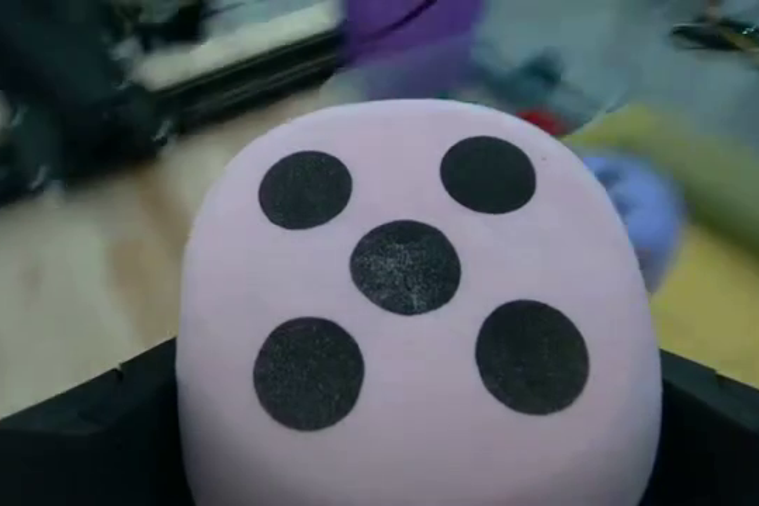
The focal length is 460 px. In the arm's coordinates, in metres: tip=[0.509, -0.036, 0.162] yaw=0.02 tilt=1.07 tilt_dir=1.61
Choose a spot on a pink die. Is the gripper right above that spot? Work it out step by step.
Pink die: at (419, 350)
Where the gripper would land: (403, 331)
Offset right in the picture ≈ -0.001 m
Offset up in the picture ≈ -0.026 m
Picture right, in the arm's axes = (cos(yaw), sin(yaw)) = (cos(0.02), sin(0.02)) = (1.000, 0.020)
Picture up, in the arm's axes = (-sin(yaw), cos(yaw)) = (-0.020, 1.000)
Move = offset right × picture right + offset up × picture up = -0.001 × (1.000, 0.020) + (-0.026) × (-0.020, 1.000) = (0.000, -0.026) m
Goal = tip + move = (0.509, -0.036) + (0.000, -0.026) = (0.509, -0.062) m
Length of the move = √(0.000² + (-0.026)²) = 0.026 m
Lined up (within 0.02 m)? 0.026 ≥ 0.02, so no
